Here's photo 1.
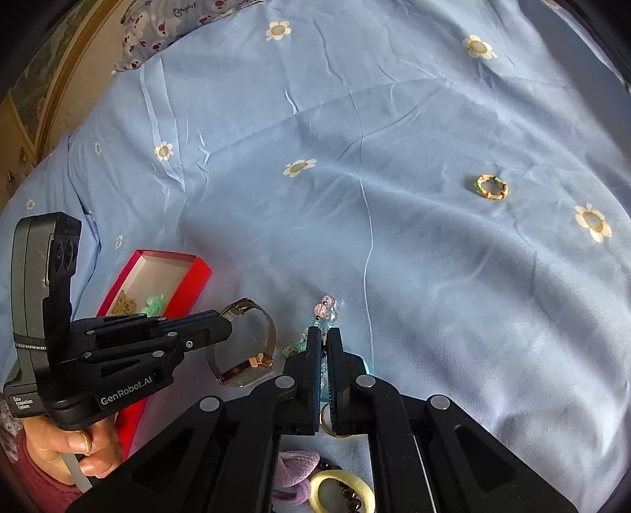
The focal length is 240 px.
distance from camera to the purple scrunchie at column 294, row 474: 9 cm
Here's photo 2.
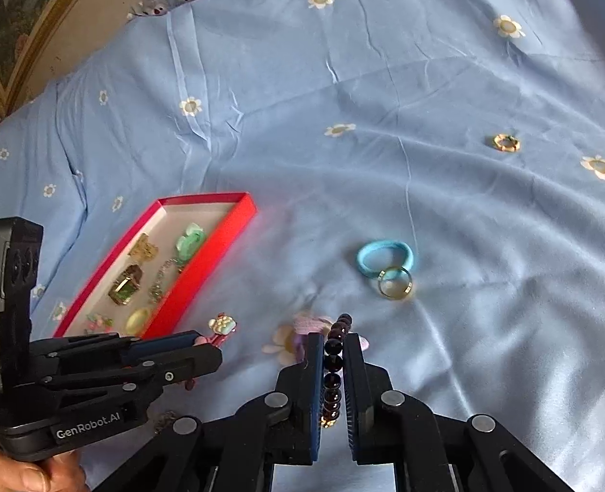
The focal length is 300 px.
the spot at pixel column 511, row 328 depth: 13 cm
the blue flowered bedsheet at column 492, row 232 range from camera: 18 cm
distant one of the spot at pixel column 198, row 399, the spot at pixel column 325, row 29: the spot at pixel column 325, row 29
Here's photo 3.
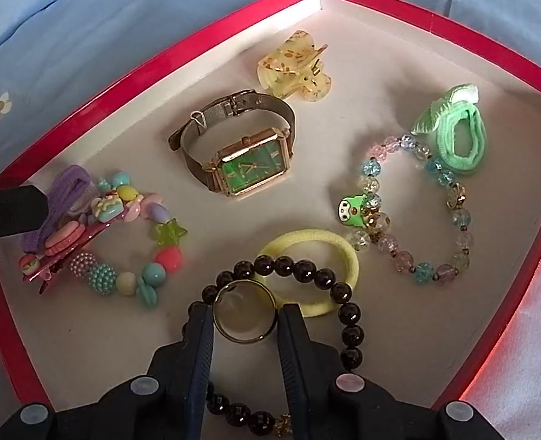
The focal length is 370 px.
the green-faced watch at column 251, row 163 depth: 15 cm
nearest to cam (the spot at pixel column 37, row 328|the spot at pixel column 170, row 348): the spot at pixel column 170, row 348
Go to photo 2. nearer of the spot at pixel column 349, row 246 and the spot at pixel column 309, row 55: the spot at pixel column 349, row 246
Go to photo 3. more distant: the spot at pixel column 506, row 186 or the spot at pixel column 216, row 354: the spot at pixel column 506, row 186
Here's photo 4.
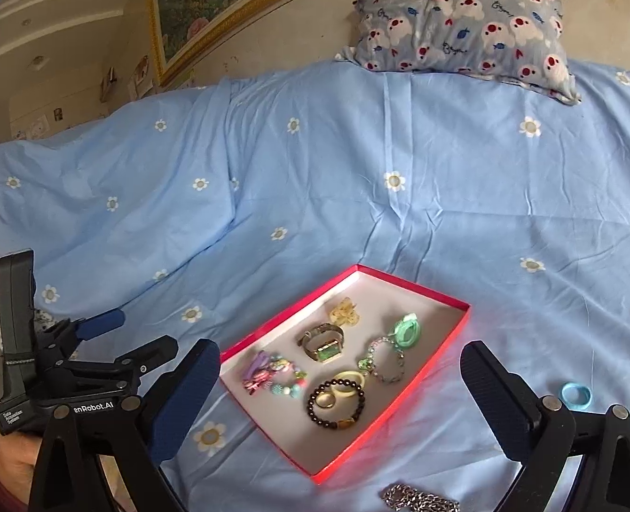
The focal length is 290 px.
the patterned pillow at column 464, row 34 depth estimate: 40 cm
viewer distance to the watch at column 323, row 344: 35 cm
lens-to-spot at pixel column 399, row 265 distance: 51 cm
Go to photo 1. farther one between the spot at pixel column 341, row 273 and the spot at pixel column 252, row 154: the spot at pixel column 252, row 154
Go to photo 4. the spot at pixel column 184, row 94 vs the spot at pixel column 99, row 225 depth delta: 27 cm
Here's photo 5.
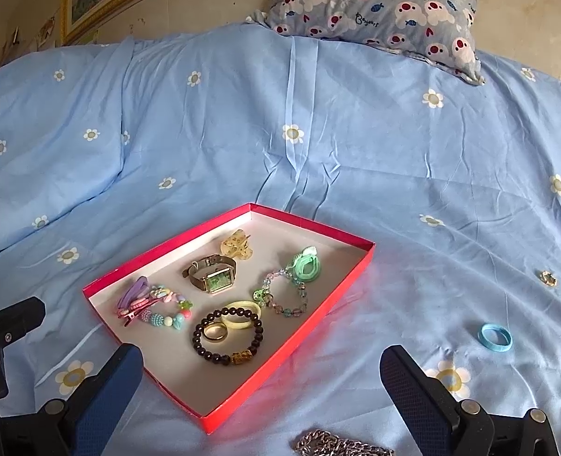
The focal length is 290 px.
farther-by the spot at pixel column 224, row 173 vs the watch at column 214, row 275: 33 cm
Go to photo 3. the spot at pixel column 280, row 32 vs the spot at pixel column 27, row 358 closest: the spot at pixel column 27, row 358
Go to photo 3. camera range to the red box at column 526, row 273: 11 cm
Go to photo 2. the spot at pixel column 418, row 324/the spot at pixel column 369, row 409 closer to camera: the spot at pixel column 369, row 409
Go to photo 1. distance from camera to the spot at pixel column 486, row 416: 8 cm
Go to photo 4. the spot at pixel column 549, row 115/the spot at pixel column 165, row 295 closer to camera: the spot at pixel column 549, row 115
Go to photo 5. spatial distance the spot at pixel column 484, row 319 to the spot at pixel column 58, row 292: 55 cm
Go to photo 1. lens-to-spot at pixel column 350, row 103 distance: 28 cm
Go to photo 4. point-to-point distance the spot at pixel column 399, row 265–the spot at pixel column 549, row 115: 45 cm
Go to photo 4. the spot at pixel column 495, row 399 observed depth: 7 cm
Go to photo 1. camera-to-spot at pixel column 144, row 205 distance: 45 cm
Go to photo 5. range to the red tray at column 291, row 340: 21 cm
